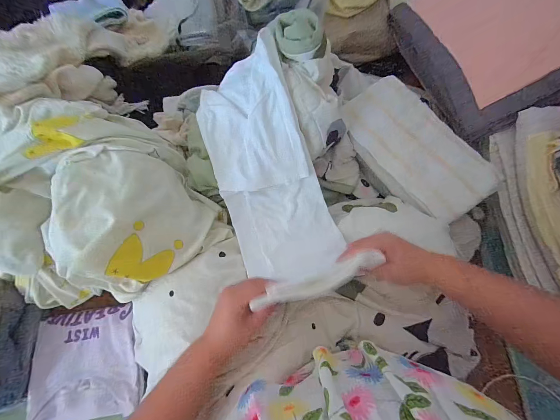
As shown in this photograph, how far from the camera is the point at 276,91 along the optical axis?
47.1 centimetres

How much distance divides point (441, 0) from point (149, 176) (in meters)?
0.987

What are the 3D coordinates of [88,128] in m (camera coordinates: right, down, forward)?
(-0.335, -0.143, 0.444)

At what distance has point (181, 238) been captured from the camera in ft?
1.422

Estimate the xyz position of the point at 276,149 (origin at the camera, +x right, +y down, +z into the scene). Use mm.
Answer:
(-7, -116, 486)

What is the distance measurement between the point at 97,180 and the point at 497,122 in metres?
0.793

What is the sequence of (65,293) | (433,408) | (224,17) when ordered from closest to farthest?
1. (433,408)
2. (65,293)
3. (224,17)

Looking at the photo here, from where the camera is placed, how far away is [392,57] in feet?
2.402

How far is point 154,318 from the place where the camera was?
409 millimetres

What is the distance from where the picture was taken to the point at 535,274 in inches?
18.87

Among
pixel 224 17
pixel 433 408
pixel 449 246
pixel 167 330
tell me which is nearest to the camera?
pixel 433 408

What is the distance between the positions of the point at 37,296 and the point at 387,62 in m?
1.030

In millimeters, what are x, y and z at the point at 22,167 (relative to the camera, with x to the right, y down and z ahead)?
(-440, -73, 434)

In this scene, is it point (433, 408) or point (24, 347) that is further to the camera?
point (24, 347)

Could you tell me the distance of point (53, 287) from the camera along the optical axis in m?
0.507

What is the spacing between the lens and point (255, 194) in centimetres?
49.1

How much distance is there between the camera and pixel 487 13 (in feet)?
2.299

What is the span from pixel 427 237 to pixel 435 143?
20.3 cm

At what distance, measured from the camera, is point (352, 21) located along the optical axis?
67.1 cm

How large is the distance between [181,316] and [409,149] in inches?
20.93

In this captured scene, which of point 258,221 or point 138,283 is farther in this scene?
point 258,221

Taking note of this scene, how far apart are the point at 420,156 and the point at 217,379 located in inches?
21.01
